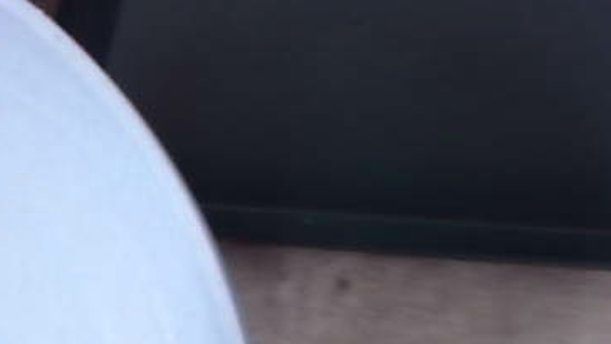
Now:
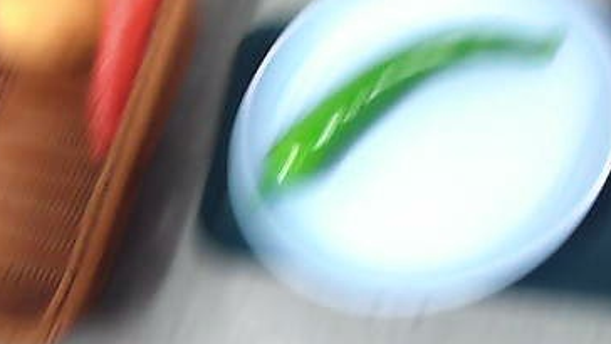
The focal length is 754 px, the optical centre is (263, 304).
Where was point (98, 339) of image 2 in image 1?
out of view
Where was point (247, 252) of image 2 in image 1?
hidden
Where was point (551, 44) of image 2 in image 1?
out of view
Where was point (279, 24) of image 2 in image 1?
out of view
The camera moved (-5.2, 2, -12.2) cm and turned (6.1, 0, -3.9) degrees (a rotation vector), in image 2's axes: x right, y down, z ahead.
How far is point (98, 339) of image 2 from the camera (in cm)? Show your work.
In image 1: out of view, so can't triangulate
Depth by eye ≈ 46.0 cm
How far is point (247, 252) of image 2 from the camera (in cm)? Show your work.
In image 1: hidden, so can't triangulate
Depth by eye ≈ 43.3 cm
